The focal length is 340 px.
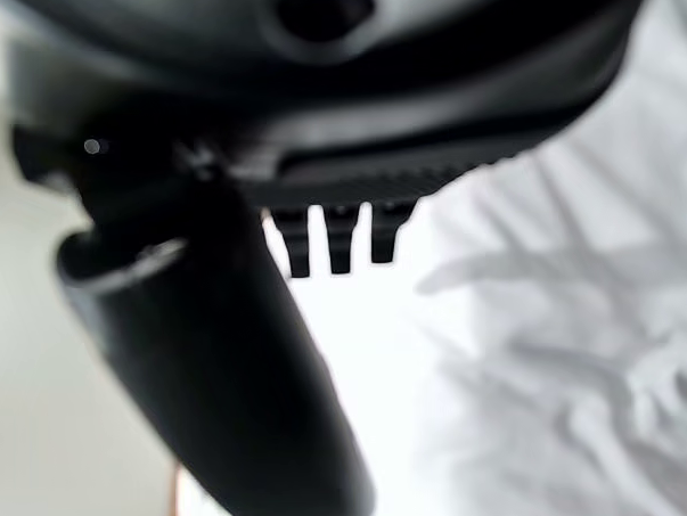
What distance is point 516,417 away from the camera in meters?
0.225

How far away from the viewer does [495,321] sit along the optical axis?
0.239 meters

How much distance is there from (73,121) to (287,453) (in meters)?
0.066

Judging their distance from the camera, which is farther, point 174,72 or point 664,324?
point 664,324

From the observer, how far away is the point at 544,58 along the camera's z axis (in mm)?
52

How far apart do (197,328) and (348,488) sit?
0.172 feet

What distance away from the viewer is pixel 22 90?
47mm

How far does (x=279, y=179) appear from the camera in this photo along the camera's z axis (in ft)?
0.216

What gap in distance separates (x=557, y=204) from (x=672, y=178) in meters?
0.077

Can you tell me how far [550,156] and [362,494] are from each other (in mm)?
245

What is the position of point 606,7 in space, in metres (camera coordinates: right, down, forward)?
(0.043, -0.041, 0.056)

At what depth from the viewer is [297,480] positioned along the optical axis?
0.067 meters

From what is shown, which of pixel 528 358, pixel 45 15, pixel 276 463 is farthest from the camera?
pixel 528 358

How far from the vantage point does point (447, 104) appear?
0.180 feet

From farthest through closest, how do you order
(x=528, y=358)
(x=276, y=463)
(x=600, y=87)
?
(x=528, y=358) > (x=600, y=87) > (x=276, y=463)

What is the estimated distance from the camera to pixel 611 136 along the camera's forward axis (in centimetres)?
23.7

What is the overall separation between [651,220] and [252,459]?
285 mm

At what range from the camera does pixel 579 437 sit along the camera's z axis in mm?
226

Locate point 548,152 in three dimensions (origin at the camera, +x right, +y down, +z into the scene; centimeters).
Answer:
(14.1, -7.3, 24.1)

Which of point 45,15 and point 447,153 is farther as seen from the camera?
point 447,153

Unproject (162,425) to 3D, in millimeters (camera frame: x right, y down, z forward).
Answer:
(-30, 28, 57)

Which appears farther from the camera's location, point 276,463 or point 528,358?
point 528,358

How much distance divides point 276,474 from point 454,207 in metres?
0.239
